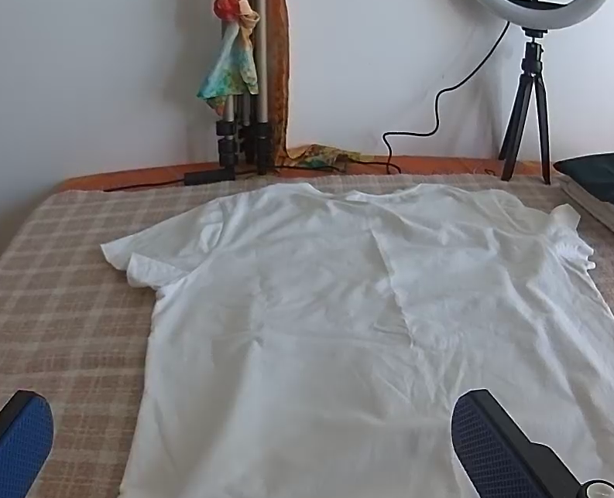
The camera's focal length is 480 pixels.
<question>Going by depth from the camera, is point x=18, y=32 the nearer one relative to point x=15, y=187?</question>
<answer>Yes.</answer>
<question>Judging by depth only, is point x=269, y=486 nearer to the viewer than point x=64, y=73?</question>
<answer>Yes.</answer>
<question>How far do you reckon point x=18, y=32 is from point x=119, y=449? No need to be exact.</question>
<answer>601 millimeters.</answer>
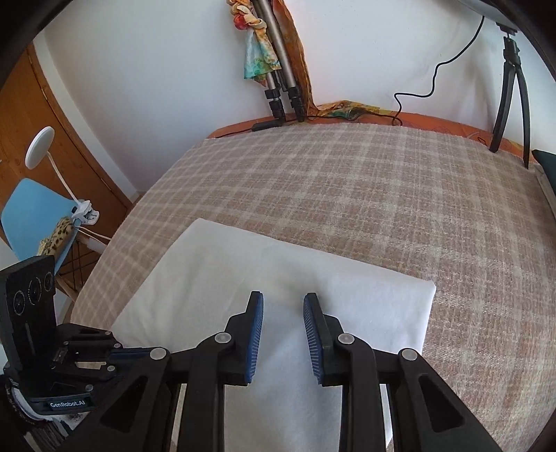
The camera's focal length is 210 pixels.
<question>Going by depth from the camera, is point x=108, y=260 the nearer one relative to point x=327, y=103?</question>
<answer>Yes.</answer>
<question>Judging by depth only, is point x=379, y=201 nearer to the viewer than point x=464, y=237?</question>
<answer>No.</answer>
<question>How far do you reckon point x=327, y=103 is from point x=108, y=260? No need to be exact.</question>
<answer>530 millimeters.</answer>
